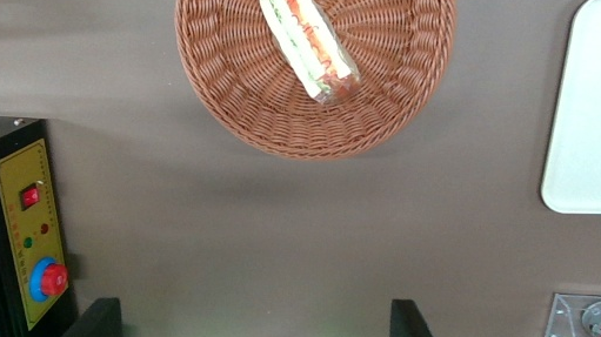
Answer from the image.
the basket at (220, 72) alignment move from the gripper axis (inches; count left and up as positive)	(2.8, 3.6)
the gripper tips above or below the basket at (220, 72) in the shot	below
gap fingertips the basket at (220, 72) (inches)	16.1
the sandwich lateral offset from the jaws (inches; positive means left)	-1.1
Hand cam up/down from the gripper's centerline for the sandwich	up
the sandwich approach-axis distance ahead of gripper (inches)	11.9
